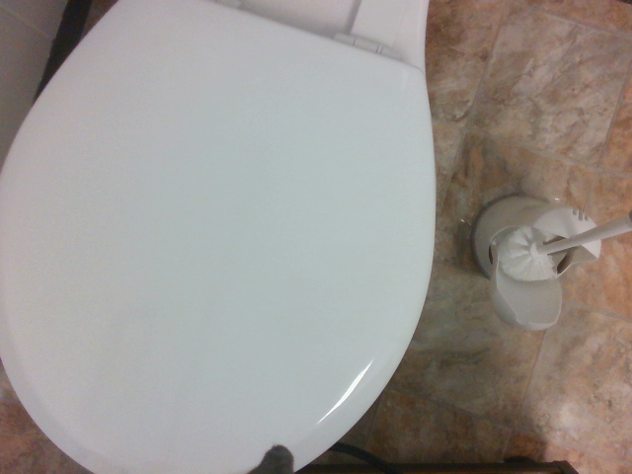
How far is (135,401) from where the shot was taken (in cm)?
46.3

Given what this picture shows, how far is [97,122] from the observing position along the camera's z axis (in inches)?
18.77

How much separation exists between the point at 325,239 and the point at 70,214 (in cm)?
20.1

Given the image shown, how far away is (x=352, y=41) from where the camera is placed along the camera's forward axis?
0.51m

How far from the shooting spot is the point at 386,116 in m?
0.47

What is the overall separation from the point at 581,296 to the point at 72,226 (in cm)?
75.1

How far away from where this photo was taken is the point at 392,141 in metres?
0.47

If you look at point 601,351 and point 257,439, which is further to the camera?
point 601,351

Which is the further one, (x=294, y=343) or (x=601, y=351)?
(x=601, y=351)

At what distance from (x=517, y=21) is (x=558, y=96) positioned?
13.2 cm

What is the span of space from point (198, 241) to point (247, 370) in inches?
4.19

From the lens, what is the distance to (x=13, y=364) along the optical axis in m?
0.47

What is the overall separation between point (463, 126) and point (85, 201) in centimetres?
62.9

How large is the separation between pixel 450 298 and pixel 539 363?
0.17m

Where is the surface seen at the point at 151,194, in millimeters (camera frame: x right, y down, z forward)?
(-130, -29, 471)

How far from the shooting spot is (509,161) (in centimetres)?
92.7

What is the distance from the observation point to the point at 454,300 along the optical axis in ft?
3.04

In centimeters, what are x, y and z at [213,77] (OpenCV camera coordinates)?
(-8.2, -12.2, 47.7)

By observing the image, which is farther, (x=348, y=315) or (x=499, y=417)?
(x=499, y=417)

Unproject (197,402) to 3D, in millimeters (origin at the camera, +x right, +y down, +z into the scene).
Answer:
(-91, 131, 461)

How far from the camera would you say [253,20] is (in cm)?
48.7
